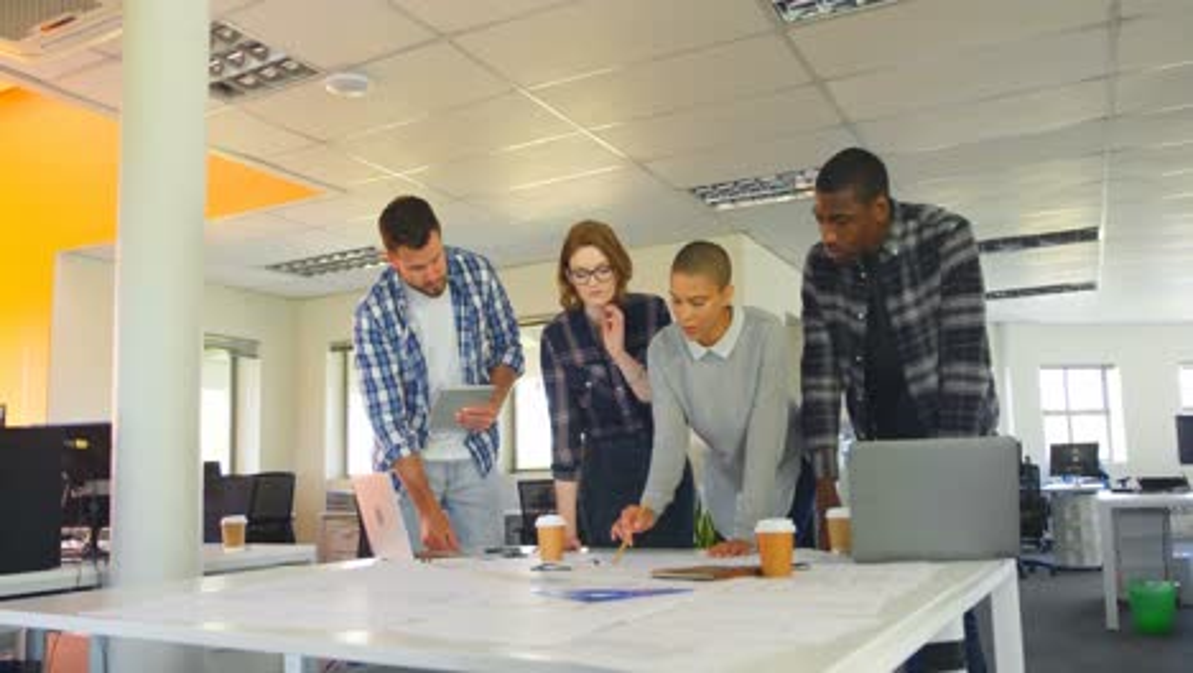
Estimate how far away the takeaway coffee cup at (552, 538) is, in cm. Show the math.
Edges: (550, 513), (550, 563)
Real size ≈ 9.3 cm
Size in the image = 563 − 513 = 50 px
Focal length ≈ 1010 px
Distance from the camera = focal length × real size ÷ size in the image = 1010 × 9.3 ÷ 50 = 187.9 cm
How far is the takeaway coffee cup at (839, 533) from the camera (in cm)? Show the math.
Edges: (837, 507), (839, 554)
Real size ≈ 8.6 cm
Size in the image = √((839 − 837)² + (554 − 507)²) = 47 px
Distance from the camera = focal length × real size ÷ size in the image = 1010 × 8.6 ÷ 47 = 184.8 cm
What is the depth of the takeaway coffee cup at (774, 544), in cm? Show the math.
Edges: (775, 517), (774, 577)
Real size ≈ 9.0 cm
Size in the image = √((775 − 774)² + (577 − 517)²) = 60 px
Distance from the camera = focal length × real size ÷ size in the image = 1010 × 9.0 ÷ 60 = 151.5 cm
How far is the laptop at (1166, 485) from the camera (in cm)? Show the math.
Edges: (1138, 485), (1189, 483)
Real size ≈ 33.3 cm
Size in the image = √((1189 − 1138)² + (485 − 483)²) = 51 px
Distance from the camera = focal length × real size ÷ size in the image = 1010 × 33.3 ÷ 51 = 659.5 cm
